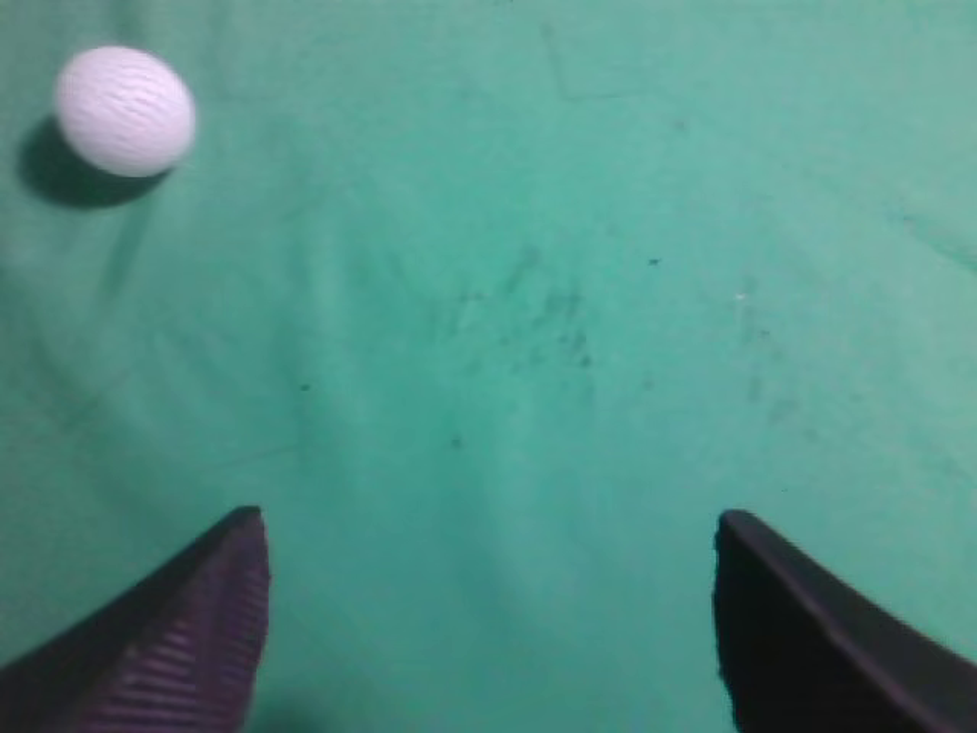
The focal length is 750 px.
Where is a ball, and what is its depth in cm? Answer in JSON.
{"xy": [124, 110], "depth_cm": 23.0}
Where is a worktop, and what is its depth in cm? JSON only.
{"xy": [612, 307], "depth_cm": 26.1}
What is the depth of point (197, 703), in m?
0.089
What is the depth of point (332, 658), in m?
0.232
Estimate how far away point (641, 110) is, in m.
0.279
